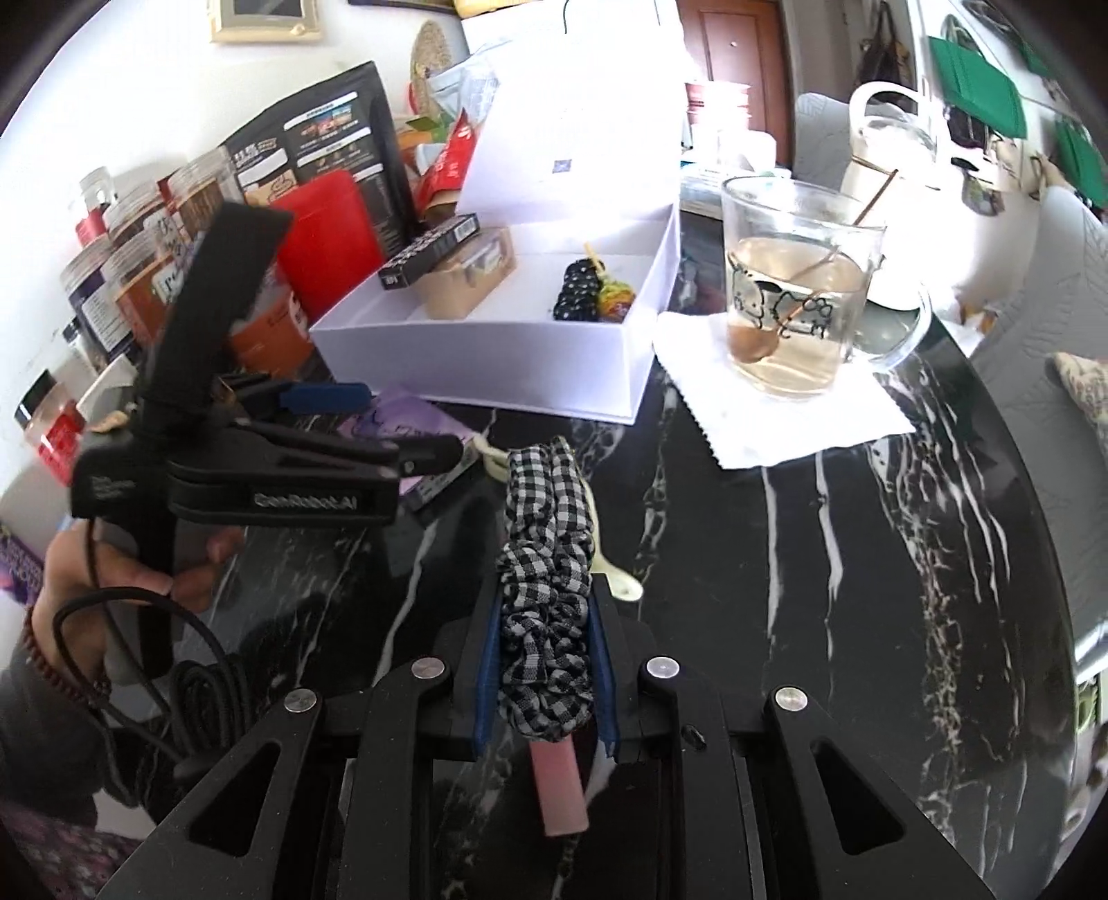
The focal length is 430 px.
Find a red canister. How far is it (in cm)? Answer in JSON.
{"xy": [329, 251], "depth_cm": 30.4}
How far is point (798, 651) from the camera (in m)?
0.131
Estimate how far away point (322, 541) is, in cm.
20.9
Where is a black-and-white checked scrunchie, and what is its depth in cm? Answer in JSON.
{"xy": [544, 561], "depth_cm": 11.2}
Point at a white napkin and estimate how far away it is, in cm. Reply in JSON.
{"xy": [748, 426], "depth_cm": 20.1}
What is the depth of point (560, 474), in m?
0.136
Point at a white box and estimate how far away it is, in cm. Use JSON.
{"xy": [597, 111], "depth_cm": 32.0}
